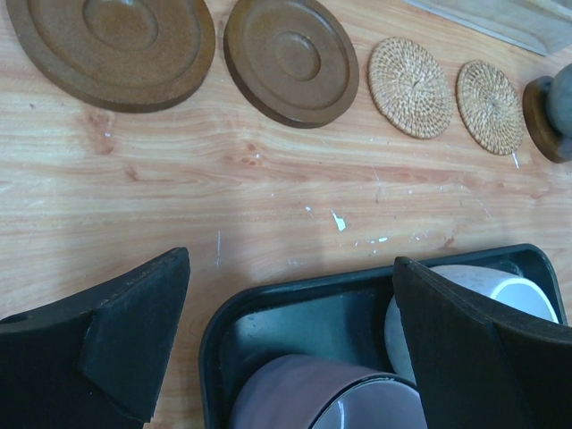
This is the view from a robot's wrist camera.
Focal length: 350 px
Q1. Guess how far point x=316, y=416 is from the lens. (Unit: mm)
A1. ~134 mm

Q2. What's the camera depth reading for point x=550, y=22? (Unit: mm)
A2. ~387 mm

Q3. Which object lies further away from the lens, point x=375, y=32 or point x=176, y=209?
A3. point x=375, y=32

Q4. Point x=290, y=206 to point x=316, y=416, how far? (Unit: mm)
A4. ~139 mm

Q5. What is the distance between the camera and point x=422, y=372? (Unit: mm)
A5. ~113 mm

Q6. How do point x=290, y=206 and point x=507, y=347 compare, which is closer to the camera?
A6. point x=507, y=347

